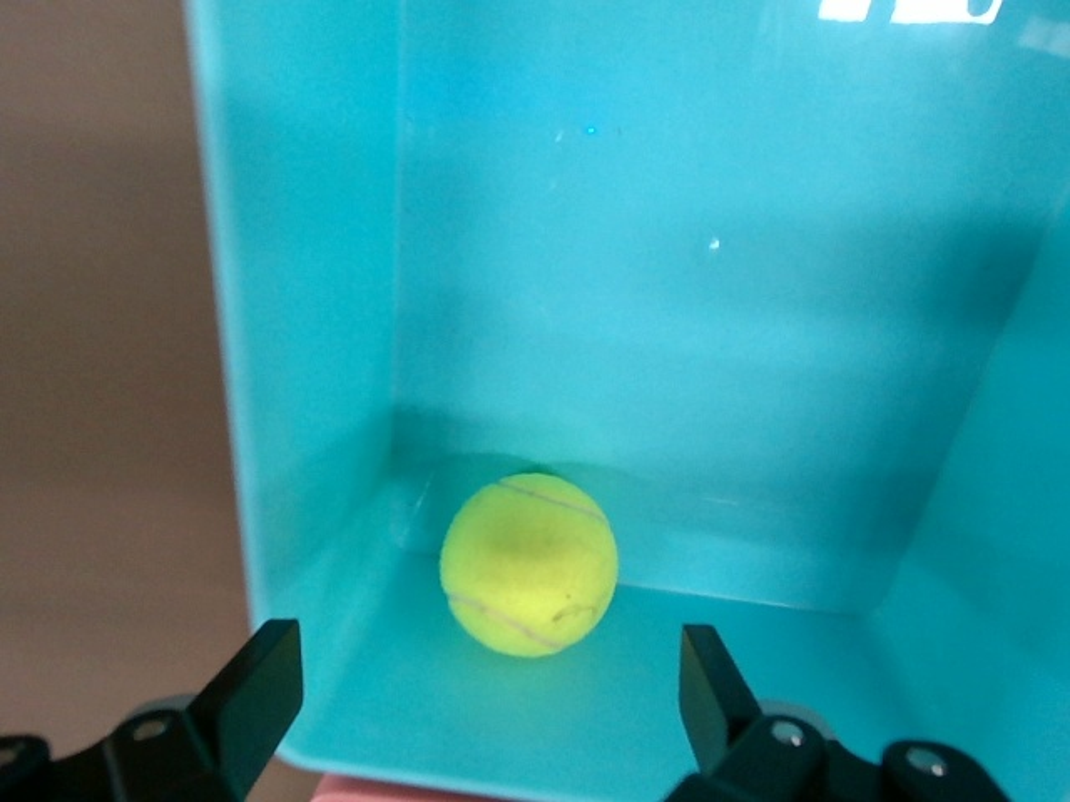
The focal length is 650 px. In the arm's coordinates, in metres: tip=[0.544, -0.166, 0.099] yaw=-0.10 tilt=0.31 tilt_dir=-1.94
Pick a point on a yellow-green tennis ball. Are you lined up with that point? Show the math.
Yellow-green tennis ball: at (529, 550)
Going straight down, the gripper lands at: (516, 524)
Error right in the picture ≈ 0.005 m
Error up in the picture ≈ -0.007 m
Picture right, in the arm's axes = (cos(yaw), sin(yaw)) = (cos(-0.10), sin(-0.10)) = (0.995, -0.100)
Picture up, in the arm's axes = (-sin(yaw), cos(yaw)) = (0.100, 0.995)
Move = error right · picture right + error up · picture up = 0.005 · (0.995, -0.100) + (-0.007) · (0.100, 0.995) = (0.004, -0.007) m
Goal = tip + move = (0.544, -0.166) + (0.004, -0.007) = (0.548, -0.173) m
Distance to move = √(0.004² + (-0.007)²) = 0.008 m
Lined up (within 0.02 m)? 0.008 < 0.02, so yes
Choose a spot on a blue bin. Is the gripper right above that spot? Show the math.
Blue bin: at (723, 263)
Going straight down, the gripper lands at: (516, 524)
Error right in the picture ≈ 0.068 m
Error up in the picture ≈ 0.074 m
Picture right, in the arm's axes = (cos(yaw), sin(yaw)) = (cos(-0.10), sin(-0.10)) = (0.995, -0.100)
Picture up, in the arm's axes = (-sin(yaw), cos(yaw)) = (0.100, 0.995)
Move = error right · picture right + error up · picture up = 0.068 · (0.995, -0.100) + 0.074 · (0.100, 0.995) = (0.075, 0.067) m
Goal = tip + move = (0.544, -0.166) + (0.075, 0.067) = (0.619, -0.099) m
Distance to move = √(0.075² + 0.067²) = 0.101 m
Lined up (within 0.02 m)? 0.101 ≥ 0.02, so no
